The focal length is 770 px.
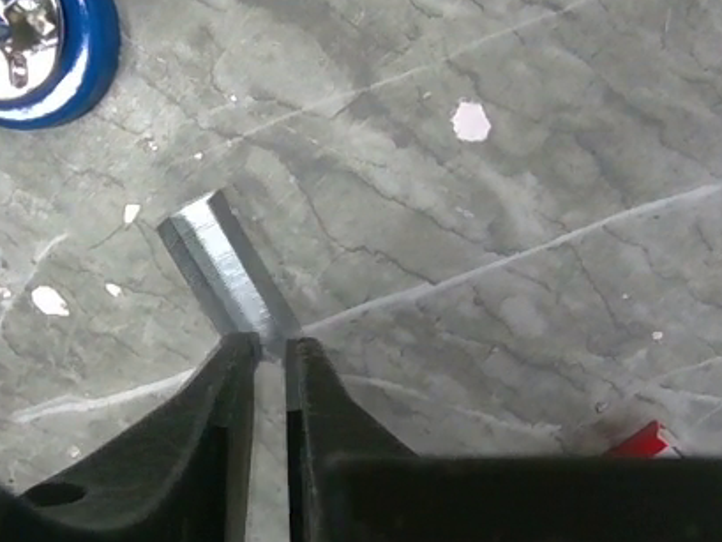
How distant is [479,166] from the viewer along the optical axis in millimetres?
143

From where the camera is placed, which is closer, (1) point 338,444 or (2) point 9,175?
(1) point 338,444

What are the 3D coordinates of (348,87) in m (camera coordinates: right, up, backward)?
(-0.003, 0.033, -0.139)

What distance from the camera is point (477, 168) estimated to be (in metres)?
0.143

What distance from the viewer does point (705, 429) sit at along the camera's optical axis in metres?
0.159

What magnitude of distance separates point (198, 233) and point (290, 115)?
3.1 cm

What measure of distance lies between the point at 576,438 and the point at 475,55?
80mm

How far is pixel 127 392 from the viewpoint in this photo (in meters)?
0.166

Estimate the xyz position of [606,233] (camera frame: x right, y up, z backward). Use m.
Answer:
(0.045, 0.007, -0.146)

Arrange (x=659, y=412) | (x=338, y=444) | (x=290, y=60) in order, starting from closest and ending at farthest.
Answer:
(x=338, y=444), (x=290, y=60), (x=659, y=412)

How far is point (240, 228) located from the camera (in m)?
0.151

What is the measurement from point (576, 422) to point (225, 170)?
87 millimetres

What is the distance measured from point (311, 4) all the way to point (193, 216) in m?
0.047

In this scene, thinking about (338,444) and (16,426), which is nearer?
(338,444)

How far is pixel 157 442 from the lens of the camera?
3.51 inches

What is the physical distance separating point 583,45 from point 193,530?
0.345 ft

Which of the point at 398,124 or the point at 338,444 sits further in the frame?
the point at 398,124

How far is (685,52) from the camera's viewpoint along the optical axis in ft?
0.437

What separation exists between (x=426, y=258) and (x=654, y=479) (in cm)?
11.6

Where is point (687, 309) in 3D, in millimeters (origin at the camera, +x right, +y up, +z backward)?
(61, -7, -150)

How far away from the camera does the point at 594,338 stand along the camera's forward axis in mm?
153

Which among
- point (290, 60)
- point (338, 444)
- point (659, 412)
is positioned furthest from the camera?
point (659, 412)

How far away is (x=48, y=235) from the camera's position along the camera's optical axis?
15.4 cm
